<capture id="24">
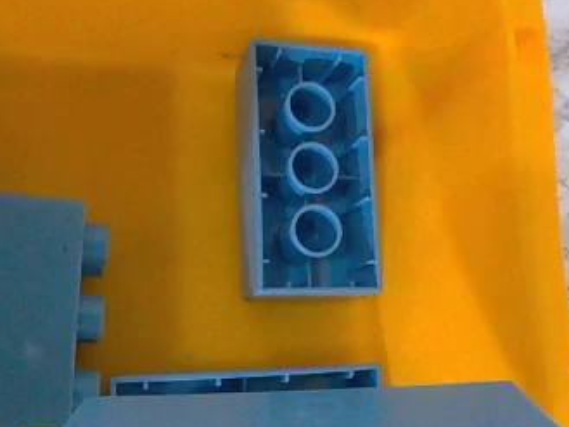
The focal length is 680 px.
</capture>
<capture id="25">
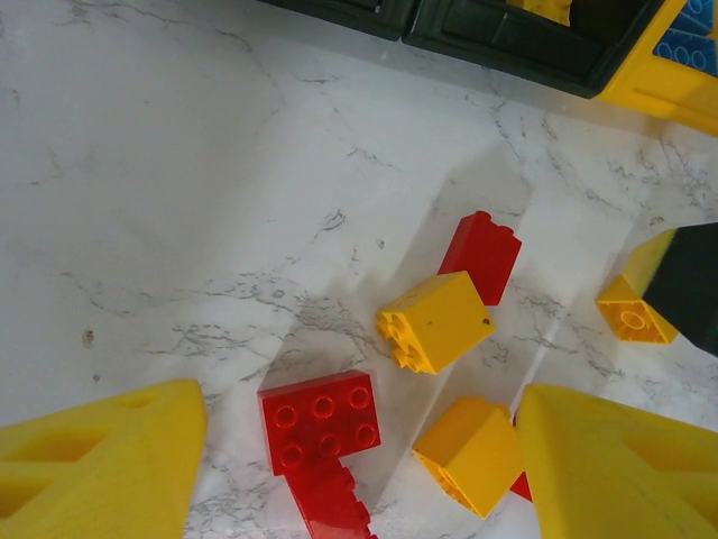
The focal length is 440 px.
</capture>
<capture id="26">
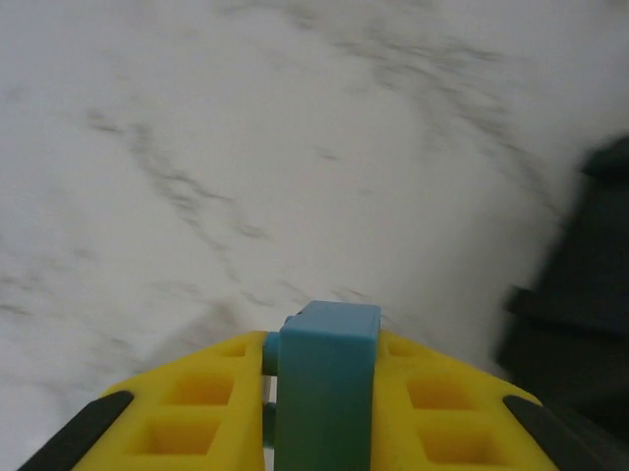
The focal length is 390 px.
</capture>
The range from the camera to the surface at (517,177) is 21.0 centimeters.
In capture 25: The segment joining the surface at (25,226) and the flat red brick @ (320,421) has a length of 14.1 centimeters.
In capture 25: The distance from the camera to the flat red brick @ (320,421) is 18.2 centimeters.
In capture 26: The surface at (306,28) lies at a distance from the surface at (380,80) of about 4.6 centimeters.
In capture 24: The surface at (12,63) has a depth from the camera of 17.4 centimeters.
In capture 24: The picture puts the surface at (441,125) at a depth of 15.0 centimeters.
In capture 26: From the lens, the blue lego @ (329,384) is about 7.3 centimeters away.
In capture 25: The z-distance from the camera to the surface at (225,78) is 20.3 centimeters.
